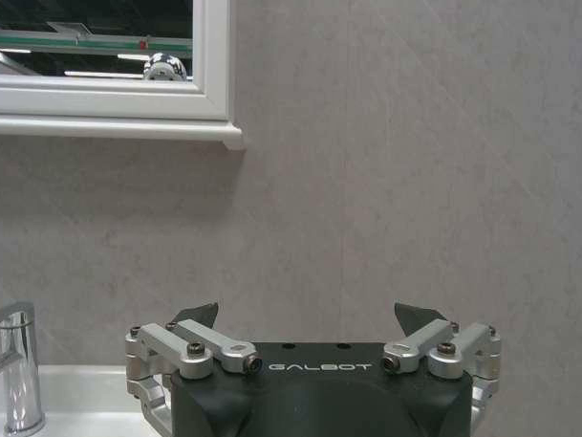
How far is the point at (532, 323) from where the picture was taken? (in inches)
25.8 in.
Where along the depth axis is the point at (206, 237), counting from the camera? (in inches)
24.2 in.
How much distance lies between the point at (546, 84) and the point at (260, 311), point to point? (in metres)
0.622 m.
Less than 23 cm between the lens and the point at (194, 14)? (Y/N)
N.
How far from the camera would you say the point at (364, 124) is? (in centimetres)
62.3 cm.
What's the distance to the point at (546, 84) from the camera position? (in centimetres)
63.7 cm.
